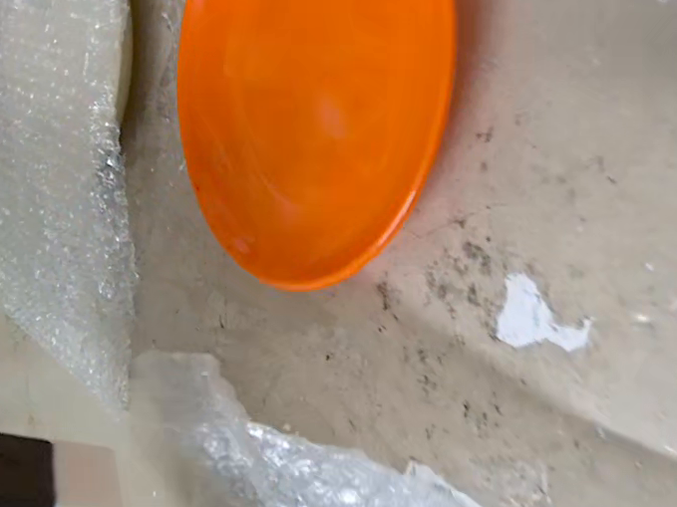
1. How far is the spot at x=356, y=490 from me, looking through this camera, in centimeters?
around 25.6 cm
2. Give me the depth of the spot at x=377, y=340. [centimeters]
around 24.4 cm
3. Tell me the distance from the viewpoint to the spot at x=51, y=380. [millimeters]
around 473 mm
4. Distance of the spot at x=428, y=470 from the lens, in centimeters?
around 22.9 cm
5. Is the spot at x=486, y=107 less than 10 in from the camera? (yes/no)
yes
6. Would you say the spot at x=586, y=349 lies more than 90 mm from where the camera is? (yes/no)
yes
